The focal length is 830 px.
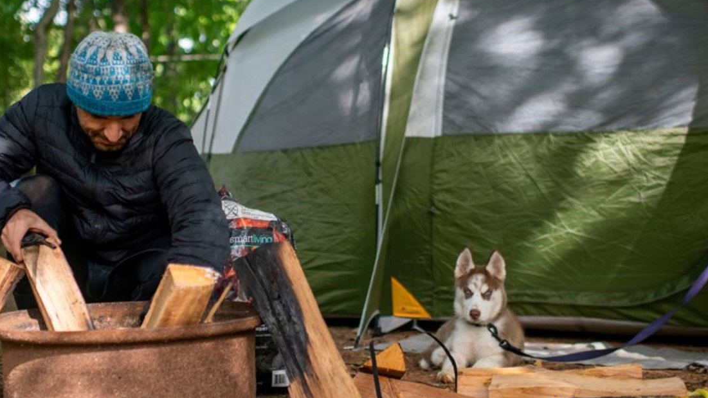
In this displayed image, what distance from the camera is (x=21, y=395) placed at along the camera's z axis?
2.46 meters

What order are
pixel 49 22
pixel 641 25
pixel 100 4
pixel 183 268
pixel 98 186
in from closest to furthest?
pixel 183 268
pixel 98 186
pixel 641 25
pixel 49 22
pixel 100 4

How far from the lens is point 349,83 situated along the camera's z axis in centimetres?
519

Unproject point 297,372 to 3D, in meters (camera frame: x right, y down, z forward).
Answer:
(-0.18, 0.55, 2.62)

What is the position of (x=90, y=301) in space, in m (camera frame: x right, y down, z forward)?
(-1.08, 0.42, 3.32)

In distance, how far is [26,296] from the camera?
311cm

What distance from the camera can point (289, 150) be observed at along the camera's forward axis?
17.6 feet

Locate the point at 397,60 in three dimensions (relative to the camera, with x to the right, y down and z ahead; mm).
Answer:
(256, -833, 4972)

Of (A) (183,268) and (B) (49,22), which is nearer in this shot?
(A) (183,268)

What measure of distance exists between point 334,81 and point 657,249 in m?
2.16

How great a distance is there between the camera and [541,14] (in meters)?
4.94

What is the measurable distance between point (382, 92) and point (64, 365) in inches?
119

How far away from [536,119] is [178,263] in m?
2.89

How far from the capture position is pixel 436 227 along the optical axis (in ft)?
16.3

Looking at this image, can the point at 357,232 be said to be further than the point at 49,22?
No

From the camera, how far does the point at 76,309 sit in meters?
2.67

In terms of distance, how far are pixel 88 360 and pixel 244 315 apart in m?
0.73

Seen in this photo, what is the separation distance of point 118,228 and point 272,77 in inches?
105

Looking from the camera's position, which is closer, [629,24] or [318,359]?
[318,359]

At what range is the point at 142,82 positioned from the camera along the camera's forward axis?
2.75m

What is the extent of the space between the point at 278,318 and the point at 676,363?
241 cm

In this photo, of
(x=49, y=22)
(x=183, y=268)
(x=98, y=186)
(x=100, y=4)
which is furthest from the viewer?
(x=100, y=4)

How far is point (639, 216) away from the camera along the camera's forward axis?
183 inches
